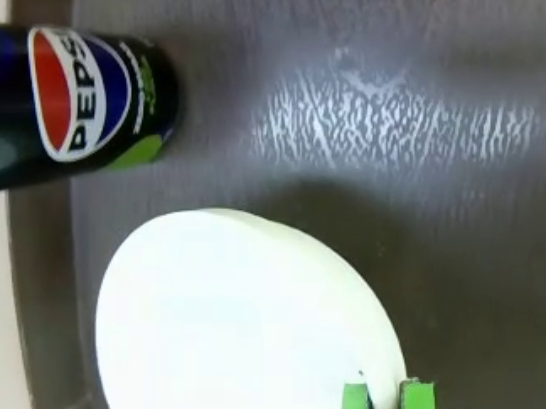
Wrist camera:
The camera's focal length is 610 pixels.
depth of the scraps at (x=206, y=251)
No scraps in view, so I can't say.
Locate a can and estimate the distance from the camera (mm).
(x=10, y=108), 154 mm
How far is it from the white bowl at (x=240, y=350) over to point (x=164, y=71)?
Measured point to point, the white bowl at (x=240, y=350) and point (x=164, y=71) are 115 mm apart.
